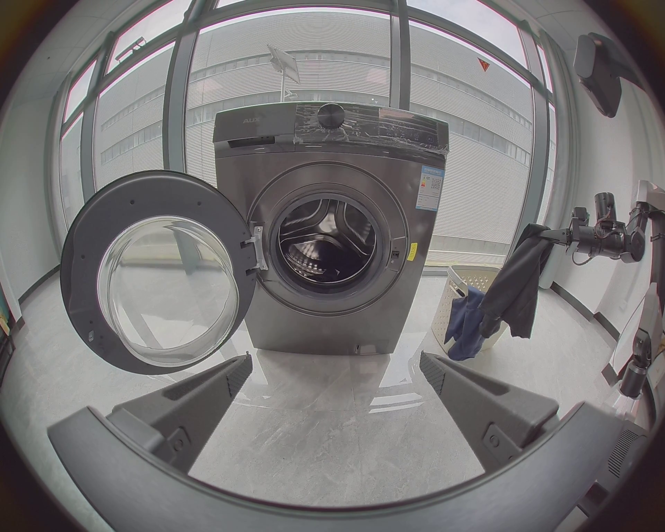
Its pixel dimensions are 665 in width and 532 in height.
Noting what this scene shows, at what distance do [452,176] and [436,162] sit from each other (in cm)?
104.1

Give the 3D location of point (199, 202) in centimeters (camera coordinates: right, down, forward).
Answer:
(-26.7, -12.6, 29.8)

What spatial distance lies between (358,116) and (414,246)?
36.2 centimetres

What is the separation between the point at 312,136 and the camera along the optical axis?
349mm

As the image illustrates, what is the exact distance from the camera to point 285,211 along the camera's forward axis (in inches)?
17.27

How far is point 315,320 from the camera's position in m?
0.601

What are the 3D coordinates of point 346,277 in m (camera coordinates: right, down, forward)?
(0.049, 0.043, 0.614)

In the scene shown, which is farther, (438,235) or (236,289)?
(438,235)

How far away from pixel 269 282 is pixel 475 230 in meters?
1.669

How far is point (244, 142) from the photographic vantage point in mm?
352

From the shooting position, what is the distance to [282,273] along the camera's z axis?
525 mm

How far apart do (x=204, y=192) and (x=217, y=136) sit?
0.172 meters

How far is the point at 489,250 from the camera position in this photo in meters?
1.403

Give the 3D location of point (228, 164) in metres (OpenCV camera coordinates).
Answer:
(-0.263, -0.254, 0.376)

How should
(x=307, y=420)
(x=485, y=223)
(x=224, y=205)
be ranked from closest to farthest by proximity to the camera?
(x=224, y=205) < (x=307, y=420) < (x=485, y=223)

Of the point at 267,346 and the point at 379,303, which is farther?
the point at 267,346

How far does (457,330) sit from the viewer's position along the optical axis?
1.950 ft

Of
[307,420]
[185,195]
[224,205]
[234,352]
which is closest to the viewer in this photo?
[185,195]

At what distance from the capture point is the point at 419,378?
606 millimetres

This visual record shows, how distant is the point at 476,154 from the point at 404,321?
4.620 ft

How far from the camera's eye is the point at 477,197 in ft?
3.835

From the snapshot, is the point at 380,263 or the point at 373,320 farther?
the point at 373,320

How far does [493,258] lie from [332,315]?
1.857 m
